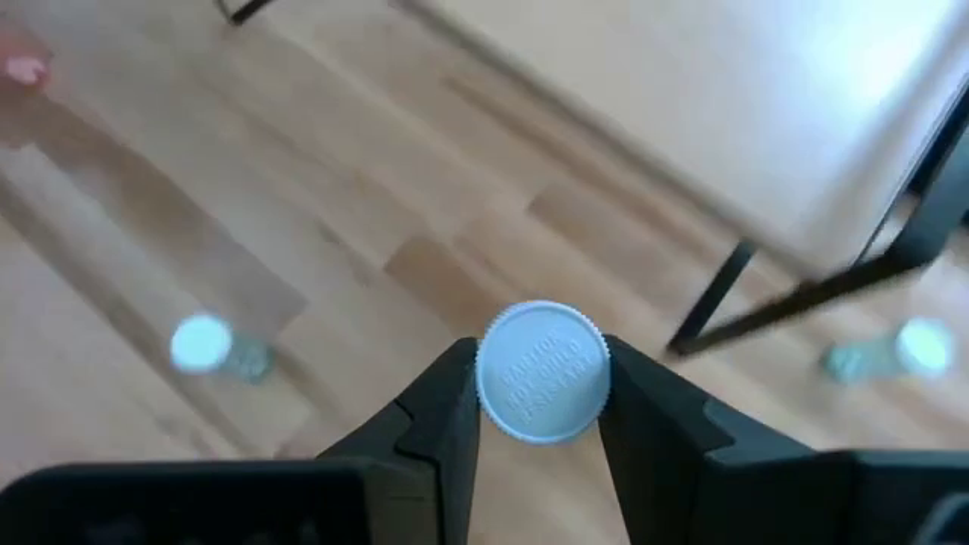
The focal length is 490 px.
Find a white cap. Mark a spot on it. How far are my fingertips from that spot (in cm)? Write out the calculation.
Where the fingertips would meet: at (542, 355), depth ≈ 10.9 cm
White cap: at (542, 350), depth ≈ 9.2 cm
Forward = object depth - fingertip depth = 9.2 - 10.9 = -1.7 cm
Right of the fingertips ≈ -0.1 cm
Down from the fingertips ≈ -0.4 cm
Distance = sqrt(forward^2 + right^2 + down^2) = sqrt((-1.7)^2 + (-0.1)^2 + (-0.4)^2) = 1.7 cm
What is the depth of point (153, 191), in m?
0.324
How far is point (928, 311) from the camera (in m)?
0.323
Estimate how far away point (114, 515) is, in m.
0.036
